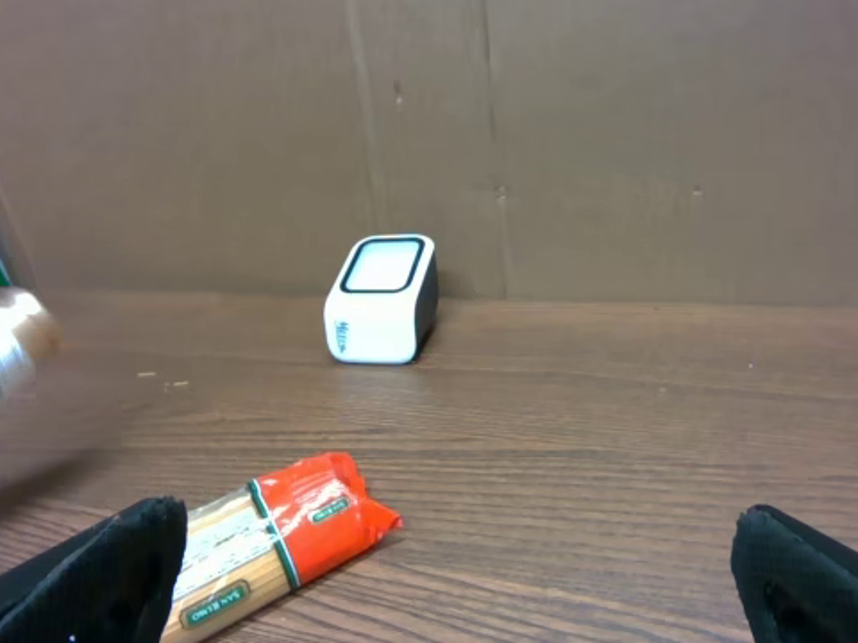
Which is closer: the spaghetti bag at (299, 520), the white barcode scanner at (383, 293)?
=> the spaghetti bag
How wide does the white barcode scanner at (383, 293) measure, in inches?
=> 4 in
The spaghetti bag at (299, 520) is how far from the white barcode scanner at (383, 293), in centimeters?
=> 26 cm
